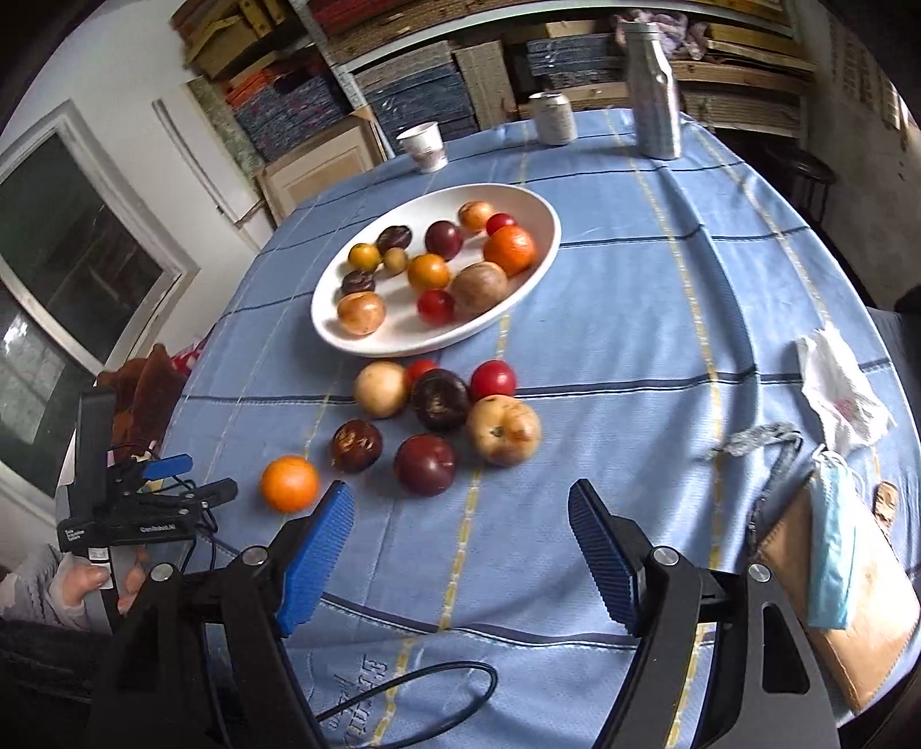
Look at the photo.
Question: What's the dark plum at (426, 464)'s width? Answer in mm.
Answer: roughly 38 mm

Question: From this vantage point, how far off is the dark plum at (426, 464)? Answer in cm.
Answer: Approximately 20 cm.

